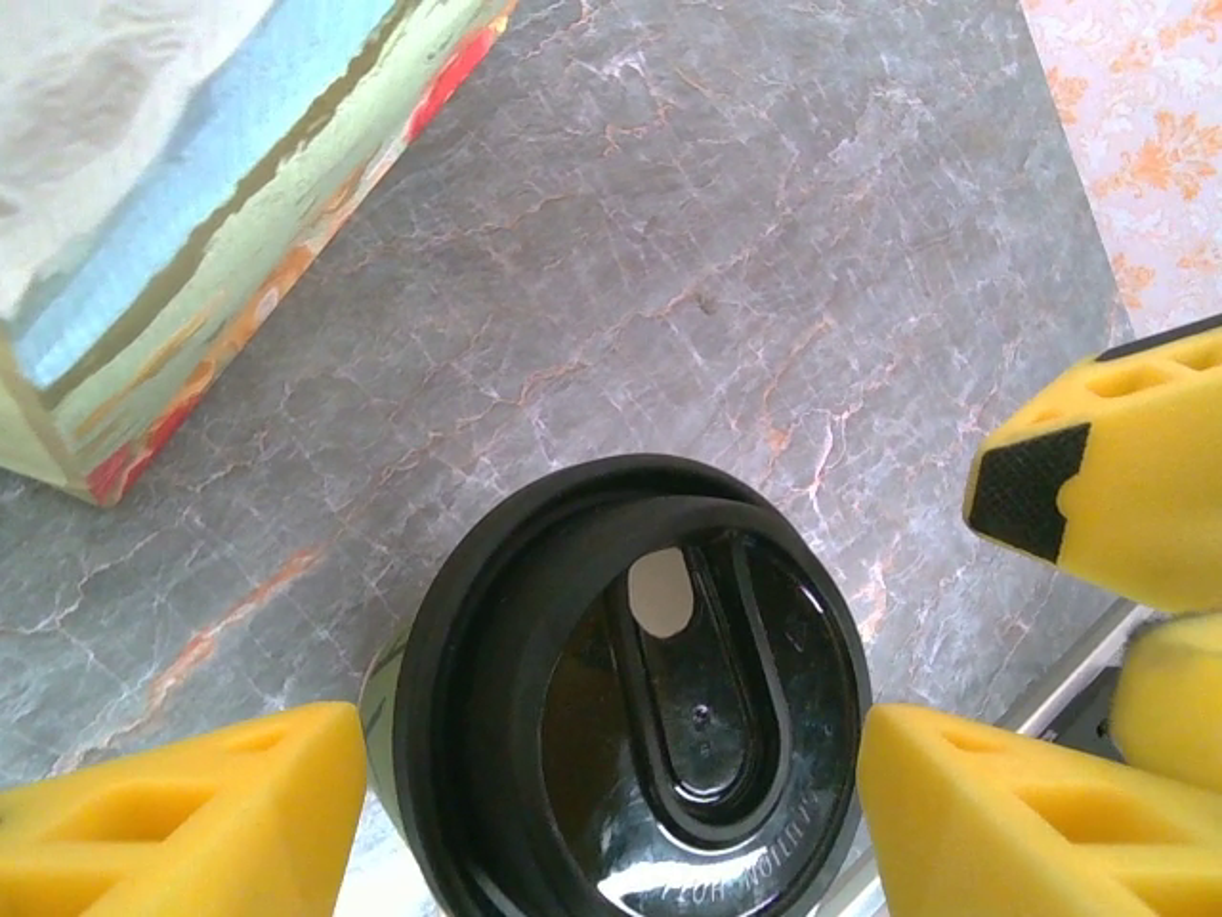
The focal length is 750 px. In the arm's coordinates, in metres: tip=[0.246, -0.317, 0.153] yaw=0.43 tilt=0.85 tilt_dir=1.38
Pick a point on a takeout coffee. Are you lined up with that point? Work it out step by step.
Takeout coffee: at (640, 707)
Going straight down, the gripper lands at: (548, 723)
Error right in the image: about 0.016 m
Error up in the image: about 0.001 m
Image right, in the arm's axes = (cos(yaw), sin(yaw)) = (cos(0.43), sin(0.43)) = (0.909, 0.417)
Image up, in the arm's axes = (-sin(yaw), cos(yaw)) = (-0.417, 0.909)
Move = error right * image right + error up * image up = 0.016 * (0.909, 0.417) + 0.001 * (-0.417, 0.909) = (0.014, 0.008) m
Goal = tip + move = (0.246, -0.317) + (0.014, 0.008) = (0.260, -0.309) m
Length of the move = sqrt(0.014^2 + 0.008^2) = 0.016 m
Lined up (within 0.02 m)? 0.016 < 0.02, so yes
